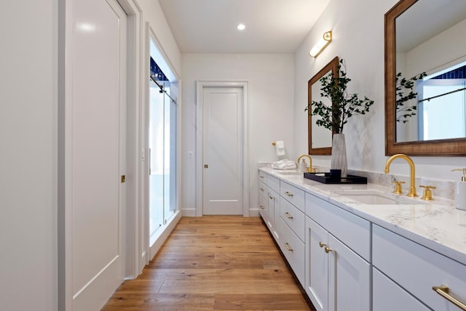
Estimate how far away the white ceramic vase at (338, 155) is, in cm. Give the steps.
Opposite edges: (341, 133), (341, 177)
Real span ≈ 35.5 cm
Span in the image = 177 - 133 = 44 px
Focal length ≈ 230 px
Depth = focal length · real span / span in the image = 230 · 35.5 / 44 = 185.6 cm
